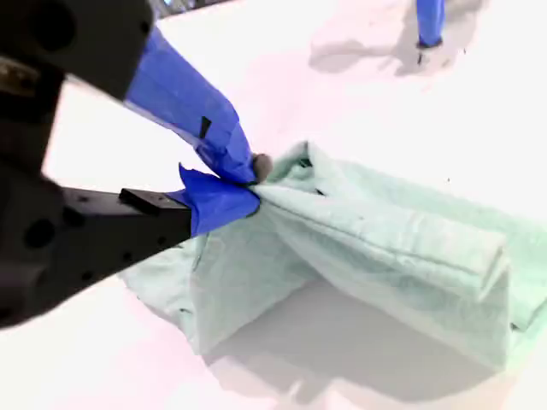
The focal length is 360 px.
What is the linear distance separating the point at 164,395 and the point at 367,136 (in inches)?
9.21

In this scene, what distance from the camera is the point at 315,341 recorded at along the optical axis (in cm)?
21.2

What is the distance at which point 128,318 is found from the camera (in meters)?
0.287

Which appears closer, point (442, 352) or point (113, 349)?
point (442, 352)

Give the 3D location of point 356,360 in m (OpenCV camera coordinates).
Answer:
(0.034, 0.095, 0.196)

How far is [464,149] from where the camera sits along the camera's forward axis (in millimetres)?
229

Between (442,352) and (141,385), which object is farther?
(141,385)

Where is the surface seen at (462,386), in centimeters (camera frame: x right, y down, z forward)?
(7.7, 9.5, 17.1)

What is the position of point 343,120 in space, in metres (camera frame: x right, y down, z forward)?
(0.040, -0.067, 0.289)

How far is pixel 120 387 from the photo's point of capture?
0.848 ft

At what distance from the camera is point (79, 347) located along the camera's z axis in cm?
29.5

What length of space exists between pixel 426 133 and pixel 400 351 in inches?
5.90

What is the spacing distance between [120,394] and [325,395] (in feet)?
0.491

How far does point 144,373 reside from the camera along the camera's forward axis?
25.4 cm

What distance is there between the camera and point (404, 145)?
0.823 feet

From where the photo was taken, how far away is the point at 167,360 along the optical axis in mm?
251

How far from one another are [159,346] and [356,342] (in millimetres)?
143

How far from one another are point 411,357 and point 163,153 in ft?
0.996

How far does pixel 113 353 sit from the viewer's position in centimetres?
27.6

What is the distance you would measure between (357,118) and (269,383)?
20.7cm
